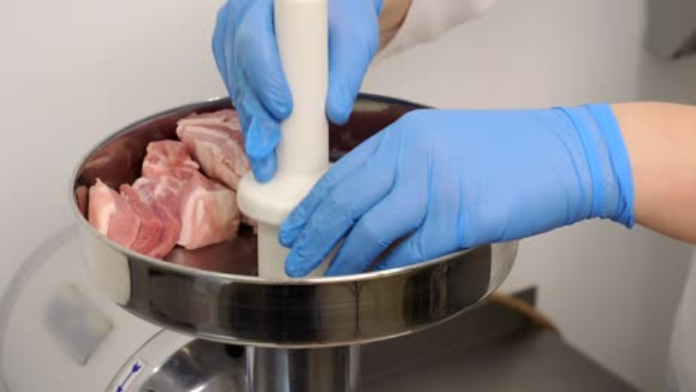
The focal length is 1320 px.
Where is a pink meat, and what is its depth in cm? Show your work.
Location: (216, 144)
Edges: (195, 115), (238, 181)
Size in pixels = √((238 − 195)² + (181 − 115)²) = 79 px
Actual size ≈ 5.3 cm
Depth = focal length × actual size / size in pixels = 1320 × 5.3 / 79 = 88.6 cm
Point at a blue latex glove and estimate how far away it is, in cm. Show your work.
Location: (461, 184)
Edges: (283, 226), (625, 149)
Size in pixels = √((625 − 283)² + (226 − 149)²) = 351 px
Actual size ≈ 21.0 cm
Depth = focal length × actual size / size in pixels = 1320 × 21.0 / 351 = 79.0 cm
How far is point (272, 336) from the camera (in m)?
0.698
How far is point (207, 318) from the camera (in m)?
0.701
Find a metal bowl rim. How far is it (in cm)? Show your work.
Location: (247, 276)
Edges: (69, 183), (515, 241)
Size in pixels = √((515 − 69)² + (241 − 183)²) = 450 px
Actual size ≈ 23.0 cm
Depth = focal length × actual size / size in pixels = 1320 × 23.0 / 450 = 67.5 cm
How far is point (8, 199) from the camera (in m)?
1.021
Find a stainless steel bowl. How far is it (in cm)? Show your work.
Location: (258, 300)
Edges: (79, 224), (485, 296)
Size in pixels = √((485 − 79)² + (296 − 224)²) = 412 px
Actual size ≈ 21.9 cm
Depth = focal length × actual size / size in pixels = 1320 × 21.9 / 412 = 70.2 cm
